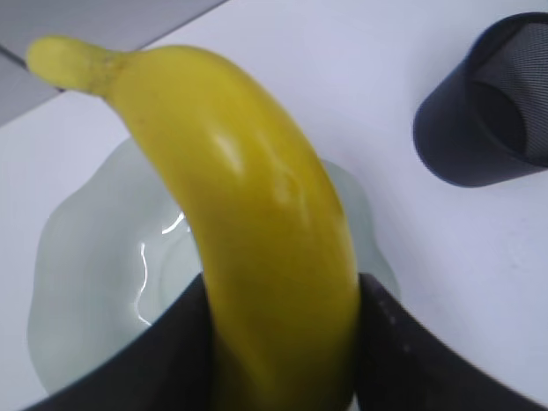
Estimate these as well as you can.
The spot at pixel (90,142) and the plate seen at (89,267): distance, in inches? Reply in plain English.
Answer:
The distance separating the spot at pixel (90,142) and the plate seen at (89,267) is roughly 3.8 inches.
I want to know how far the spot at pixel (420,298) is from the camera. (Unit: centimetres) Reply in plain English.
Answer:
From the viewpoint of this photo, the spot at pixel (420,298) is 30.8 centimetres away.
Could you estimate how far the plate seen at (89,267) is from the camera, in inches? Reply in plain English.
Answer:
The distance between the lens and the plate seen at (89,267) is 10.9 inches.
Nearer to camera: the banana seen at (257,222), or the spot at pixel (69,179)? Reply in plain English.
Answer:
Of the banana seen at (257,222) and the spot at pixel (69,179), the lower depth value goes to the banana seen at (257,222).
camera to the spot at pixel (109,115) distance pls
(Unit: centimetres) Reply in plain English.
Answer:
In this image, the depth of the spot at pixel (109,115) is roughly 32.1 centimetres.
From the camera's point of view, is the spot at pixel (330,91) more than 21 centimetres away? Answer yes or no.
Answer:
Yes.
